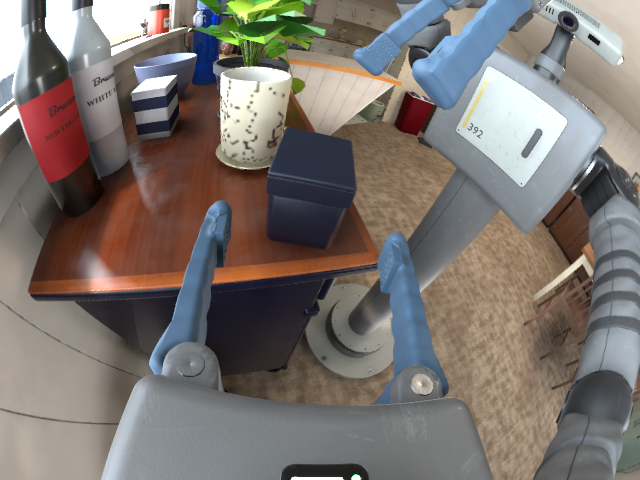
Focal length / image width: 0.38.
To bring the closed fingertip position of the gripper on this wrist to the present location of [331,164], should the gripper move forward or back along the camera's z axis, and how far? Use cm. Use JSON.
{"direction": "forward", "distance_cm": 2.2}

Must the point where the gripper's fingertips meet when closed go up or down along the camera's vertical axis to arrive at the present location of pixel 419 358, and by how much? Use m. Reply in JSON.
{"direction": "down", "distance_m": 0.050}

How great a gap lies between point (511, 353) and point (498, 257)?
987 millimetres

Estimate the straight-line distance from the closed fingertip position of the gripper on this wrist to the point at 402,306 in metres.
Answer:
0.087

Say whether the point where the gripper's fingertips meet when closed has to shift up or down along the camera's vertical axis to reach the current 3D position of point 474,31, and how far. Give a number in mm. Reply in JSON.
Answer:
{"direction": "up", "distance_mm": 113}

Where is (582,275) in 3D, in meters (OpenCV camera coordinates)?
(2.851, 0.386, 1.512)

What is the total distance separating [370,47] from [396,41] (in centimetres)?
2.8

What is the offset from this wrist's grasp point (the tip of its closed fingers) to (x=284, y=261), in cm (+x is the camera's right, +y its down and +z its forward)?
(-2.6, 2.4, 5.4)

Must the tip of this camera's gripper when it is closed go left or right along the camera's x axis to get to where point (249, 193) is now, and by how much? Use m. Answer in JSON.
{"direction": "left", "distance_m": 0.076}

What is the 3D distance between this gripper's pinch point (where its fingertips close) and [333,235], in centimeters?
5.7

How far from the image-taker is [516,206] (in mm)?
351

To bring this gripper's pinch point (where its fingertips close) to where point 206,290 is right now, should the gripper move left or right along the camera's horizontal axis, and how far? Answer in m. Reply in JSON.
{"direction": "left", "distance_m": 0.043}

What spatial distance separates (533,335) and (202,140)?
2.529m

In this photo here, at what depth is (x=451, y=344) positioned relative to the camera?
128.9cm

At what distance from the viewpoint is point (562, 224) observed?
2.426 m

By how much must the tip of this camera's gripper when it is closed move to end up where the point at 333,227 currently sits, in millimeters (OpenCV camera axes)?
(20, -8, 42)

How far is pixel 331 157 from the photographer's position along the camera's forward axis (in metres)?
0.206

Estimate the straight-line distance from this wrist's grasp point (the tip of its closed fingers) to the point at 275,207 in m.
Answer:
0.046

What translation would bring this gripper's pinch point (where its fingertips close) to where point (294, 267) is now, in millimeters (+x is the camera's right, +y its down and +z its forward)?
(-16, 29, 52)

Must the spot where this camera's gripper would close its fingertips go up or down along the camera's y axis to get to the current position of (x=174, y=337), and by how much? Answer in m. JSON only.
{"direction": "down", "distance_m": 0.036}
